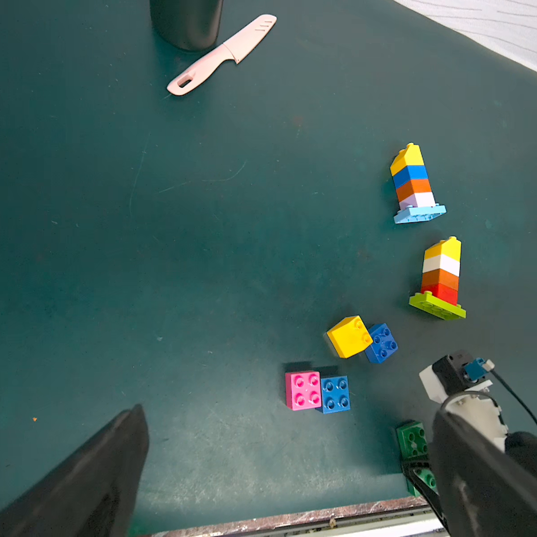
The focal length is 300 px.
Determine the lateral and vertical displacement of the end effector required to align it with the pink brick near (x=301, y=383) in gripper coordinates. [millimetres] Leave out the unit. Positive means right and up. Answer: 12, -149
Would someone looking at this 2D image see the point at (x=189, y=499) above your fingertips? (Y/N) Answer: N
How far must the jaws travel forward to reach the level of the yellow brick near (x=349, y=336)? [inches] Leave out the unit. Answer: 7.5
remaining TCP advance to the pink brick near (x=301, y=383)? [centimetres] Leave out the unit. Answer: 15.5
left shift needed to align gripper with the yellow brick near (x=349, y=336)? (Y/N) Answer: N
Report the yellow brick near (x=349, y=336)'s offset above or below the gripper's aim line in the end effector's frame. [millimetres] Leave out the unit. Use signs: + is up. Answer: -124
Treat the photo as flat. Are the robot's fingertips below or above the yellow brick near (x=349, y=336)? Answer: below
